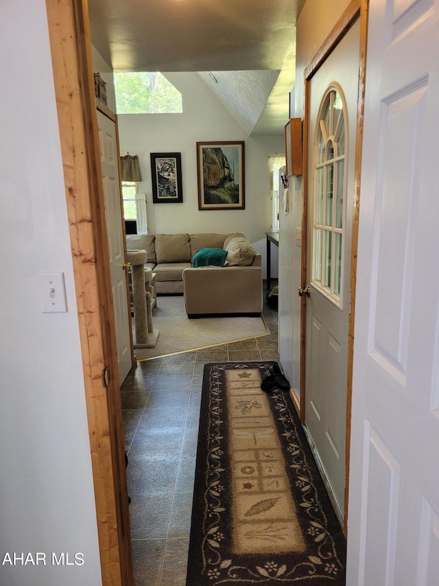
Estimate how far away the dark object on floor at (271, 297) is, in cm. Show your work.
Edges: (276, 285), (275, 309)
Physical size ≈ 35.4 cm
Size in the image = sqrt((276 - 275)^2 + (309 - 285)^2) = 24 px
Focal length ≈ 410 px
Distance = focal length * physical size / size in the image = 410 * 35.4 / 24 = 604.8 cm
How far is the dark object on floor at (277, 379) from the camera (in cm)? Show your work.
Edges: (260, 384), (289, 384)
Physical size ≈ 22.4 cm
Size in the image = 289 - 260 = 29 px
Distance = focal length * physical size / size in the image = 410 * 22.4 / 29 = 316.7 cm
